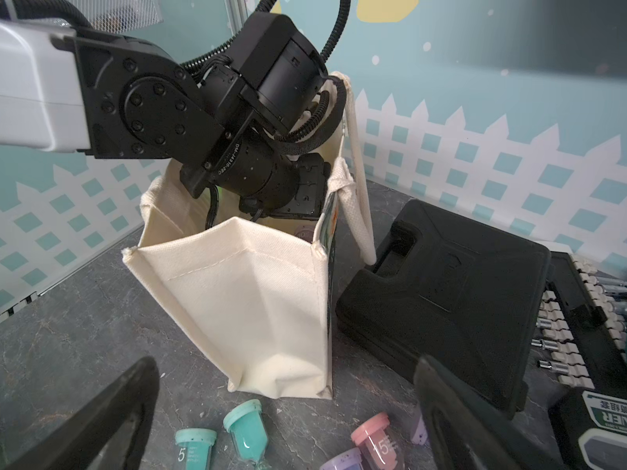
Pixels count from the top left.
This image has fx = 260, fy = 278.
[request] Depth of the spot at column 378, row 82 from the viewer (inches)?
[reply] 20.2 inches
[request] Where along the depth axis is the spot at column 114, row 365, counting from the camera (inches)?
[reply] 14.0 inches
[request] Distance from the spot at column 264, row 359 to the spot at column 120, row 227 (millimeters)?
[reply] 529 millimeters
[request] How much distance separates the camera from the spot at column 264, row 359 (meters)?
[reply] 0.280 meters
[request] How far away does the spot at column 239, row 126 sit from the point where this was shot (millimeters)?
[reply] 189 millimeters
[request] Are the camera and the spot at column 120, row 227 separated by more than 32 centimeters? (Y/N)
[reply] Y
